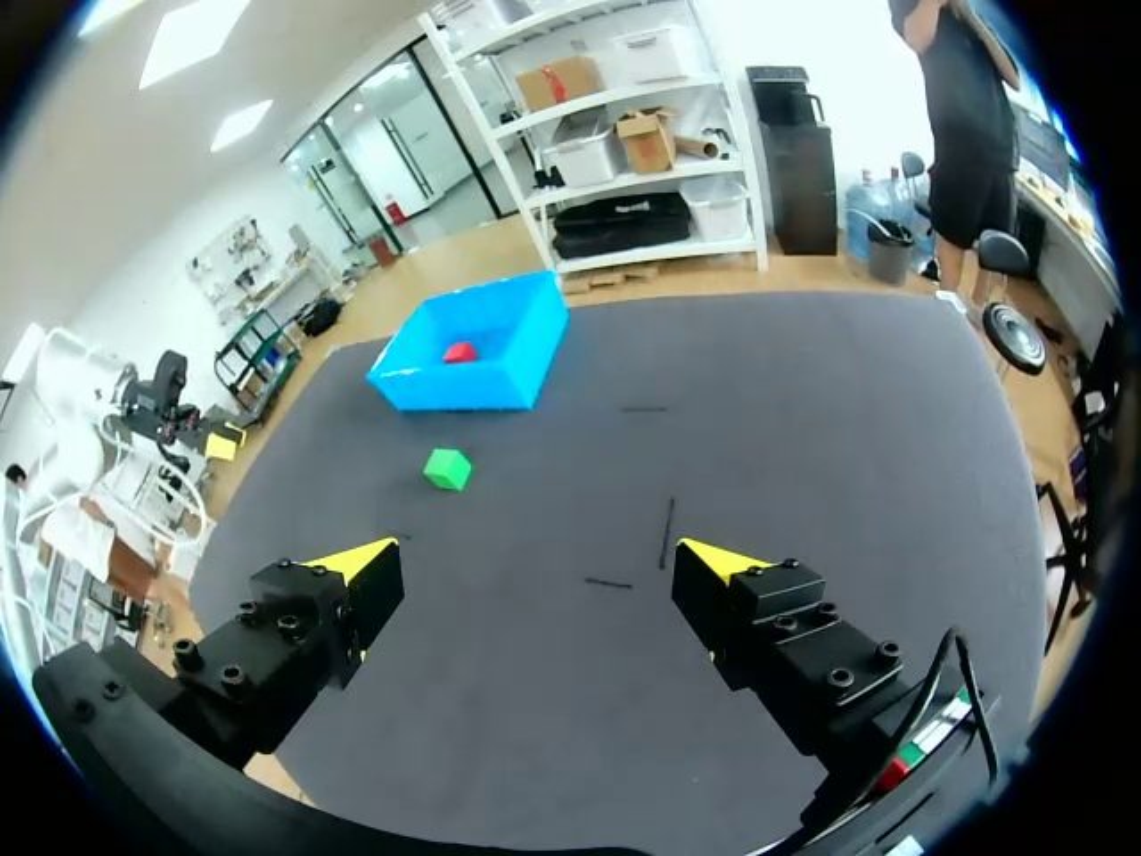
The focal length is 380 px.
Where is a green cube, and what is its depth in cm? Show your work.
Position in the image: (448, 468)
Edge pixels: (425, 465), (471, 474)
Apparent size = √((471 − 425)² + (474 − 465)²) = 47 px
Physical size ≈ 4.7 cm
Depth = focal length × physical size / apparent size = 380 × 4.7 / 47 = 38.0 cm
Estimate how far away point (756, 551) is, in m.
0.23
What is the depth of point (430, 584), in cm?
30.7
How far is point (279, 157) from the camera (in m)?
2.88
